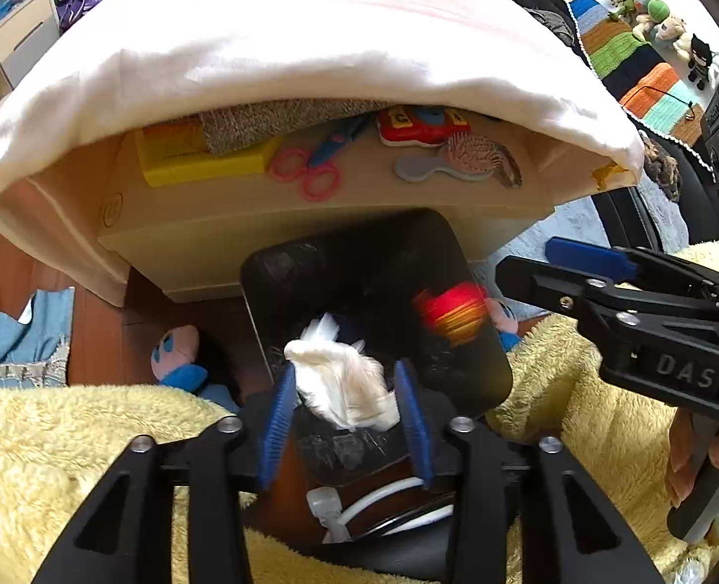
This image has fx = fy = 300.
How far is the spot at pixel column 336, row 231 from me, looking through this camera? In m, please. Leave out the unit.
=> 0.253
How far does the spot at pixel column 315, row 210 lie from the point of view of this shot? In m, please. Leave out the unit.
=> 0.250
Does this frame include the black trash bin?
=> Yes.
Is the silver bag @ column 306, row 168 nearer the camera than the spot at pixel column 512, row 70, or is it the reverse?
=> Not in frame.
